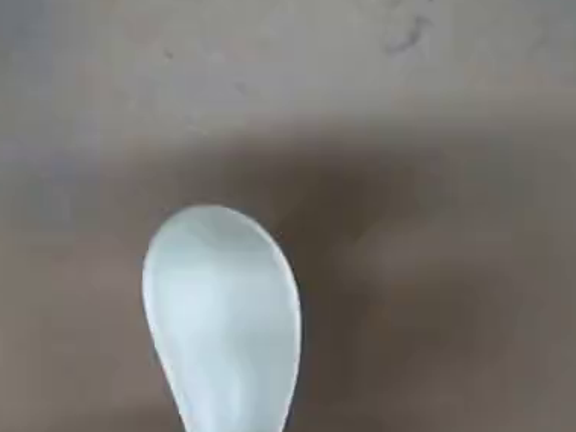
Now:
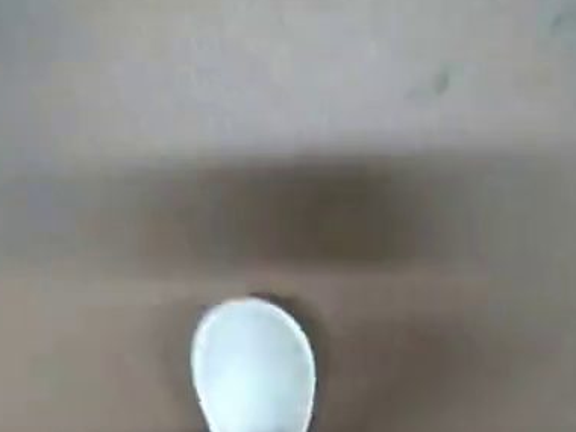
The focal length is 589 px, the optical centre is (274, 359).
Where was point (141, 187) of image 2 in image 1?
[150, 169]
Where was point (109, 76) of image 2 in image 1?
[114, 71]
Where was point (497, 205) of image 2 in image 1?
[474, 157]
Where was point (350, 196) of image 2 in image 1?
[340, 160]
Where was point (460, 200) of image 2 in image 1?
[439, 156]
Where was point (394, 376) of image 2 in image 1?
[394, 323]
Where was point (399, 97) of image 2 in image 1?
[376, 66]
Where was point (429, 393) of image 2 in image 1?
[427, 336]
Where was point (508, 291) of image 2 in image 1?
[491, 235]
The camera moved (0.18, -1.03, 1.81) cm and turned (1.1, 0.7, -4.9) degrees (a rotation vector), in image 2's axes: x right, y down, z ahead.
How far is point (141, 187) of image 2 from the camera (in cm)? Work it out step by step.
Same point in image 1: (150, 169)
Lens distortion: small
Corrected for the turn = (150, 169) rotated by (-1.1, -0.7, 4.9) degrees = (159, 171)
Disparity in x = 159 - 141 = 18 px
Pixels from centre = 159 - 274 = -115 px
Depth = (focal length * move right - pixels from centre * move ahead) / disparity = (589 * 0.18 - (-115) * 1.81) / 18 = (106.02 - (-208.15)) / 18 = 314.17 / 18 = 17.5 cm
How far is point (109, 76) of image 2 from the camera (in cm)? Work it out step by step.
Same point in image 1: (114, 71)
Lens distortion: small
Corrected for the turn = (114, 71) rotated by (-1.1, -0.7, 4.9) degrees = (132, 71)
Disparity in x = 132 - 109 = 23 px
Pixels from centre = 132 - 274 = -142 px
Depth = (focal length * move right - pixels from centre * move ahead) / disparity = (589 * 0.18 - (-142) * 1.81) / 23 = (106.02 - (-257.02)) / 23 = 363.04 / 23 = 15.8 cm
